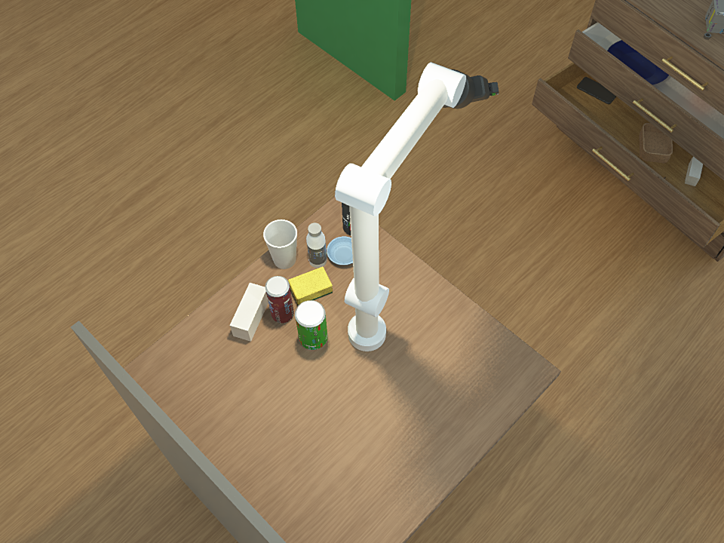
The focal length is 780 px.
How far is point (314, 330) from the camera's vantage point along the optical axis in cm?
167.5

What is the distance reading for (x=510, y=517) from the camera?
7.793ft

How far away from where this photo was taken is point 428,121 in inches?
55.61

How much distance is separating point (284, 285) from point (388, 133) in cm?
48.0

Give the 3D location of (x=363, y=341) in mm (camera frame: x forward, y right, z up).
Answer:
(1733, 4, -156)

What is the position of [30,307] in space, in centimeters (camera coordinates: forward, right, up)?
(276.2, -118.0, -12.8)

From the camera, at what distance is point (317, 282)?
1810 millimetres

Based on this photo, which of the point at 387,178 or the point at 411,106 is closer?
the point at 387,178

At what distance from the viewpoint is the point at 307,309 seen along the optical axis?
5.501ft

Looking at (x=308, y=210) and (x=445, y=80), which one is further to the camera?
(x=308, y=210)

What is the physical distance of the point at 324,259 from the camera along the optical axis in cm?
185.7

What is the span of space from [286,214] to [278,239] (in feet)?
3.662

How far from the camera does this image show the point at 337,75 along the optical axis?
10.930 feet

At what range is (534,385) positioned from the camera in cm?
171.3

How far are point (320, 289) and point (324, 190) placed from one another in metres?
1.269

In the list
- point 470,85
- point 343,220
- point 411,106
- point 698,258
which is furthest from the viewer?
point 698,258

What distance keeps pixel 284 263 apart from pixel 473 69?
185.1 cm

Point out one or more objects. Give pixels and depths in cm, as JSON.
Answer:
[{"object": "can", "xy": [280, 299], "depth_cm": 169.7}, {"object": "bowl", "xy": [340, 250], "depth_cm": 189.3}]
